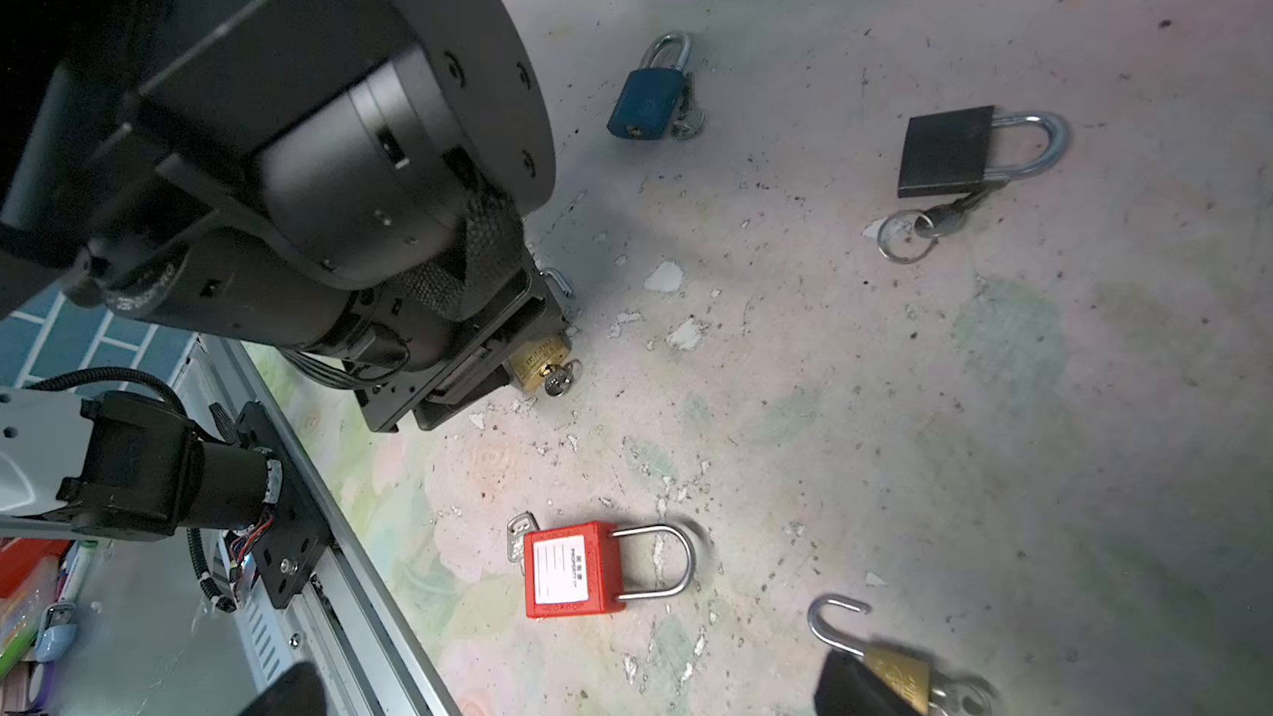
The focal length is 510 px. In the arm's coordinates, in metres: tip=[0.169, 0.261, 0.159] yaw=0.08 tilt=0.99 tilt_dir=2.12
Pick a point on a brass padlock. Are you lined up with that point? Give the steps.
Brass padlock: pixel (957, 696)
Where the gripper would land if it went straight down: (764, 640)
Error right in the image ≈ 0.061 m
Error up in the image ≈ -0.014 m
Image right, in the arm's axes = (cos(yaw), sin(yaw)) = (cos(0.08), sin(0.08)) = (0.997, 0.080)
Image up, in the arm's axes = (-sin(yaw), cos(yaw)) = (-0.080, 0.997)
Move = error right × image right + error up × image up = 0.061 × (0.997, 0.080) + (-0.014) × (-0.080, 0.997) = (0.062, -0.009) m
Goal = tip + move = (0.169, 0.261) + (0.062, -0.009) = (0.231, 0.252) m
Distance to move = √(0.062² + (-0.009)²) = 0.063 m
Lined up (within 0.02 m)? 0.063 ≥ 0.02, so no
